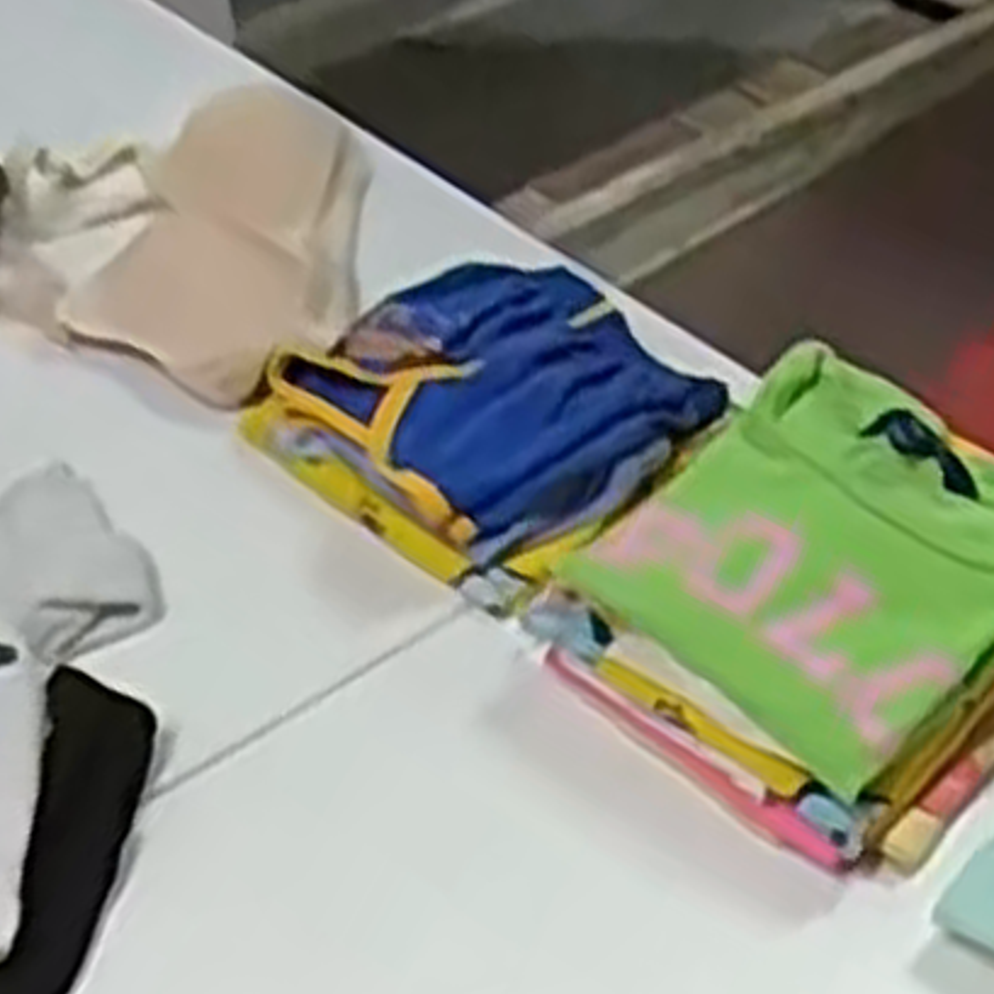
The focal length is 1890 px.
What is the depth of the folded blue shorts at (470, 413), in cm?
92.4
